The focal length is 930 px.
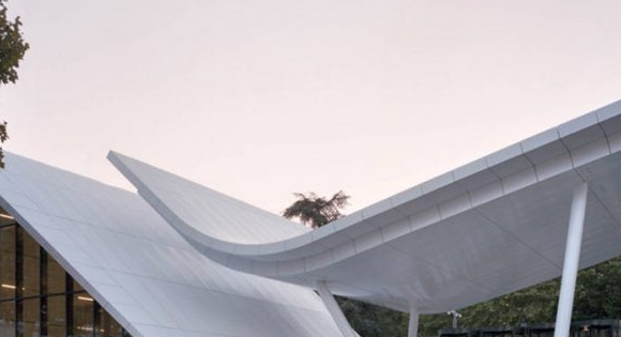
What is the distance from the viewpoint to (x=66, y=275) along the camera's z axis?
1046 inches

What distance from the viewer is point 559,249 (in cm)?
2772

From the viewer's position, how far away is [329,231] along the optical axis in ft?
76.9

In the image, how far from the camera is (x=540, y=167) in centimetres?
2008

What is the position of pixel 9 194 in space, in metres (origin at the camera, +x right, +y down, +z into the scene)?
(-7.82, 0.65, 24.62)

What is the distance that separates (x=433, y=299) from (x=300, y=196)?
2963 cm

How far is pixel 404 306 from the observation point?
35.3 meters

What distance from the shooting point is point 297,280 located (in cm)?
2772

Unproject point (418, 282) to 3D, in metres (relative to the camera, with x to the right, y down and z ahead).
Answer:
(3.42, 3.62, 29.50)

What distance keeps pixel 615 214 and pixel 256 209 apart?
1685 cm

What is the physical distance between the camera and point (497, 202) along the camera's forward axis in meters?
21.2

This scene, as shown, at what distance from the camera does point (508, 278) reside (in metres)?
31.3

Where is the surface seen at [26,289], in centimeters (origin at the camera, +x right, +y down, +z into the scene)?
(-813, 345, 2725)

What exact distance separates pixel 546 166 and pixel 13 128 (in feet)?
181

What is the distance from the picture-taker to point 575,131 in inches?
747

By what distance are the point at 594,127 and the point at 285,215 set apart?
44664 millimetres
